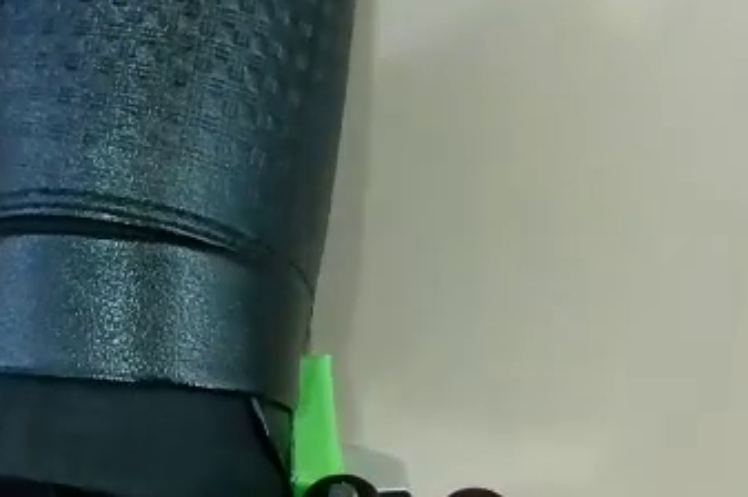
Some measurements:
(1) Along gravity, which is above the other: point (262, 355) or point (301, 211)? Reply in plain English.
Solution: The one that's higher is point (262, 355).
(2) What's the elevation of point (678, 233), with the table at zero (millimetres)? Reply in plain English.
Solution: Relative to the table, the height of point (678, 233) is 0mm.
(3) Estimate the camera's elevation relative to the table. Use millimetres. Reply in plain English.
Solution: The lens's height over the table is 179mm.
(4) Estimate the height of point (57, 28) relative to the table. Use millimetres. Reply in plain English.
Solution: Measured up from the table, point (57, 28) is at 61mm.
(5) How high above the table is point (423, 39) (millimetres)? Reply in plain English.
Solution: Relative to the table, the height of point (423, 39) is 0mm.
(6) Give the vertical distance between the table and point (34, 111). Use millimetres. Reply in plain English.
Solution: Measured up from the table, point (34, 111) is at 66mm.
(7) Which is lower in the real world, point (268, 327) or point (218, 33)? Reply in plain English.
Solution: Of point (268, 327) and point (218, 33), point (218, 33) is lower.
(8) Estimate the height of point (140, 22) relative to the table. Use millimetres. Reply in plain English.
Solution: Measured up from the table, point (140, 22) is at 58mm.
